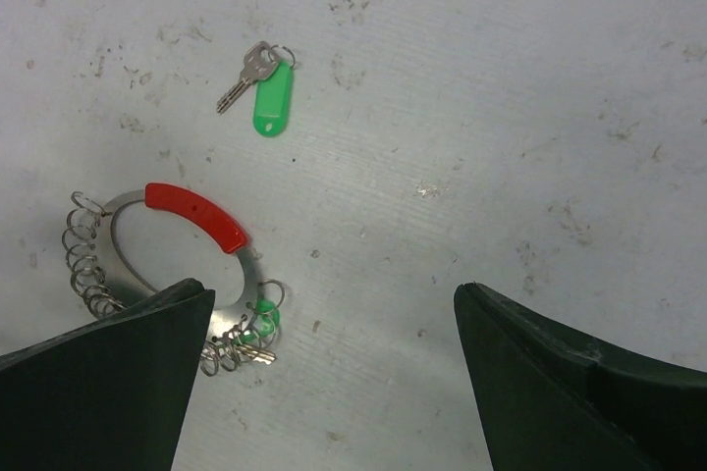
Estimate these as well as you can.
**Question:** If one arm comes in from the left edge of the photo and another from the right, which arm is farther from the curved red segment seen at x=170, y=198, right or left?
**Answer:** right

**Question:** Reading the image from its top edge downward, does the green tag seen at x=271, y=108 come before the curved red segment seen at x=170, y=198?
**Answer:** yes

